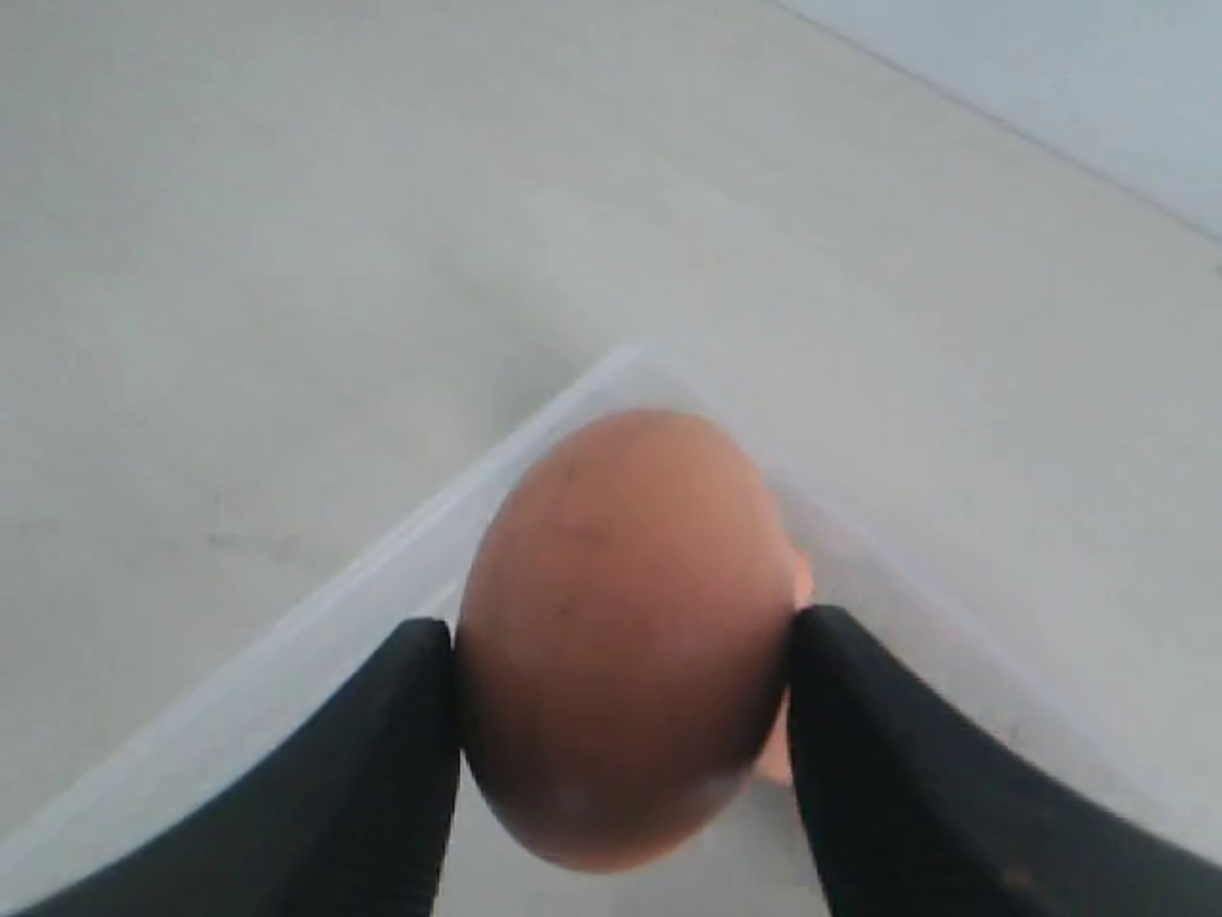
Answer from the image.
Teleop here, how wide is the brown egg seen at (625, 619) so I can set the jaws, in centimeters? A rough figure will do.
Probably around 4 cm.
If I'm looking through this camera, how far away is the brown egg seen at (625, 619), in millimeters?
98 mm.
